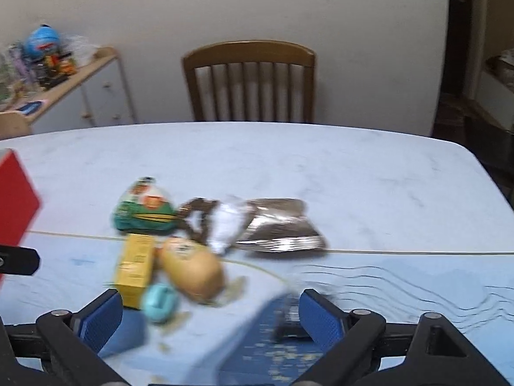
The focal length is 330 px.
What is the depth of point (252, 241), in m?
0.33
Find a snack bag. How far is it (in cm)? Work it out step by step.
Pixel: (143, 209)
Edge pixels: (118, 204), (171, 205)
Size in pixels = √((171 - 118)² + (205 - 204)²) = 53 px
Real size ≈ 6.6 cm
Depth = focal length · real size / size in pixels = 330 · 6.6 / 53 = 41.1 cm
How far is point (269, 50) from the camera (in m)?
0.95
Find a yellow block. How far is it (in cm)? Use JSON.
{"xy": [132, 274], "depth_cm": 31.1}
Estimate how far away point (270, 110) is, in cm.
113.0
